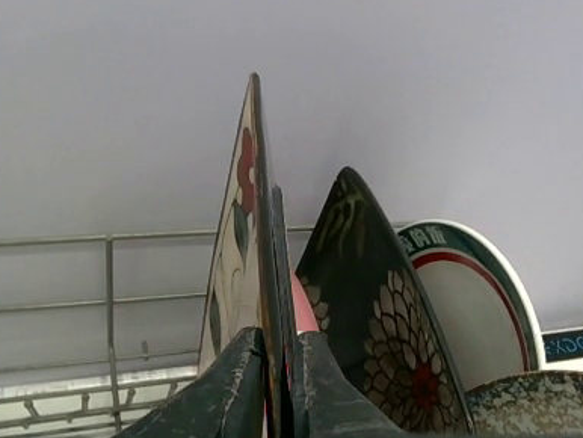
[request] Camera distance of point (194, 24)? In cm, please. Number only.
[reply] 29.9
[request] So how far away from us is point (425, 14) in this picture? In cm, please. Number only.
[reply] 33.0
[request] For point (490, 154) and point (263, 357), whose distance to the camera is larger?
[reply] point (490, 154)
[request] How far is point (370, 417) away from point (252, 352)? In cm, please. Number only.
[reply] 4.1
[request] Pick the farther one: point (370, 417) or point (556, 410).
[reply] point (556, 410)
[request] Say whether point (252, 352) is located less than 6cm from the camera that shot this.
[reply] no
